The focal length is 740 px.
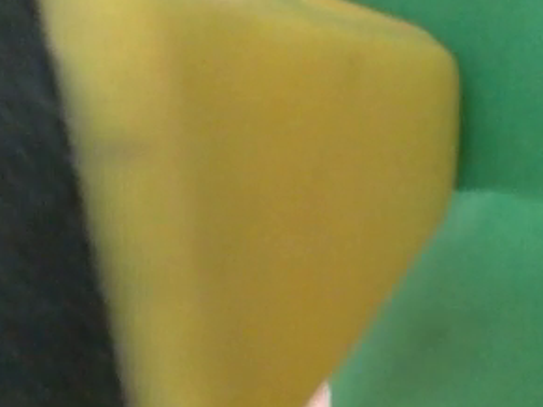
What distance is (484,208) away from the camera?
0.229ft

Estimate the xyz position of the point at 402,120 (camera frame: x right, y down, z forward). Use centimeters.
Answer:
(1.1, -0.7, 6.0)

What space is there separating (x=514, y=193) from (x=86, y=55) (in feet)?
0.144

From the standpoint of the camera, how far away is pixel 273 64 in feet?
0.148

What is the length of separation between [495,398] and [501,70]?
32 millimetres

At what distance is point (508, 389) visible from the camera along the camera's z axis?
0.070 metres

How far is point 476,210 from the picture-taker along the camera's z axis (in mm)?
70

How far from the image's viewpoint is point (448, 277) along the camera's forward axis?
0.073 m

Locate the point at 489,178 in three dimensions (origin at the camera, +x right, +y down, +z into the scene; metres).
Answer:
(0.021, -0.002, 0.069)

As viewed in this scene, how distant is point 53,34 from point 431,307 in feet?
0.167

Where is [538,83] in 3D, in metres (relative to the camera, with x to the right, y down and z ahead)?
(0.023, -0.010, 0.063)

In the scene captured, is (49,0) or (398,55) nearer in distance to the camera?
(49,0)

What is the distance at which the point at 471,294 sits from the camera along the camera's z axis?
0.072 metres

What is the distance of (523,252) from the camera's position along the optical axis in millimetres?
67

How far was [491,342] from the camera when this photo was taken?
0.071 m

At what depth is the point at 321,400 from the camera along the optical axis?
9.0 centimetres
